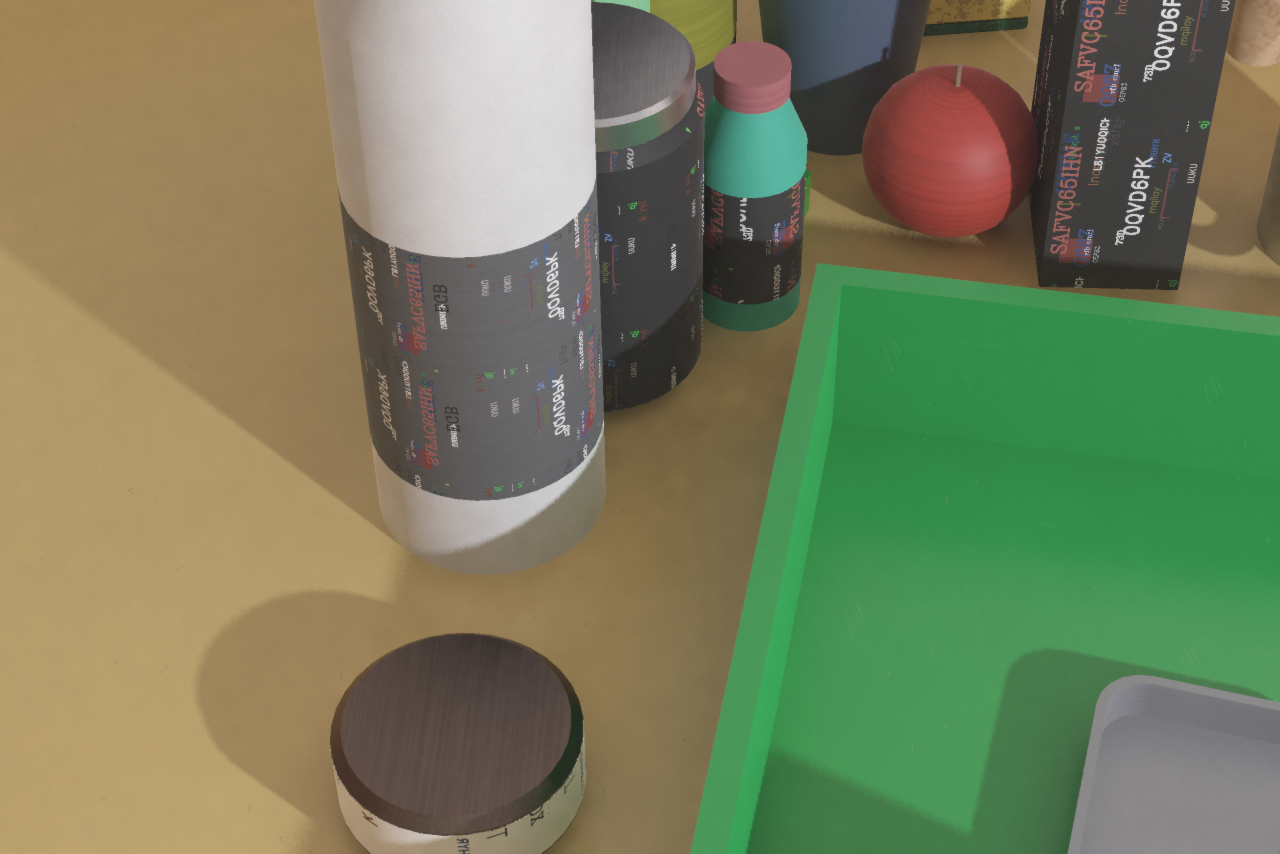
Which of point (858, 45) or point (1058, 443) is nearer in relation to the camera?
point (1058, 443)

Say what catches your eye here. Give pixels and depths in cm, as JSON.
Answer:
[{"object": "bottle", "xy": [752, 190], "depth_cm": 91.0}]

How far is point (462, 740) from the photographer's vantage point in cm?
76.7

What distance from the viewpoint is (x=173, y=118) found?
3.515 feet

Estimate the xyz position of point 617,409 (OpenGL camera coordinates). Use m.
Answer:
(-0.009, 0.007, -0.920)

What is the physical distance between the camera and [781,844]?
774 millimetres

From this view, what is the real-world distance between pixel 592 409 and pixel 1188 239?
12.15 inches

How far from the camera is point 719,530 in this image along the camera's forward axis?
0.881 meters

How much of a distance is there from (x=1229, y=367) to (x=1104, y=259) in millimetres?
120

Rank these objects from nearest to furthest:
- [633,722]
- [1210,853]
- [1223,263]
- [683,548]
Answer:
[1210,853]
[633,722]
[683,548]
[1223,263]

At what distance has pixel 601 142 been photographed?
831mm

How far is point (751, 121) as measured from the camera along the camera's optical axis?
89.6 cm

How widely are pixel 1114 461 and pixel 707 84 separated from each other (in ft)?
0.869

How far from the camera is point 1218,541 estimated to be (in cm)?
87.0

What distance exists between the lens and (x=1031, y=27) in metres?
1.116

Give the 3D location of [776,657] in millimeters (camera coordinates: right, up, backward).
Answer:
(46, -78, -783)

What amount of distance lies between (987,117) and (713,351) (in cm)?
14.9

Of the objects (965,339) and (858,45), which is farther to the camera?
(858,45)
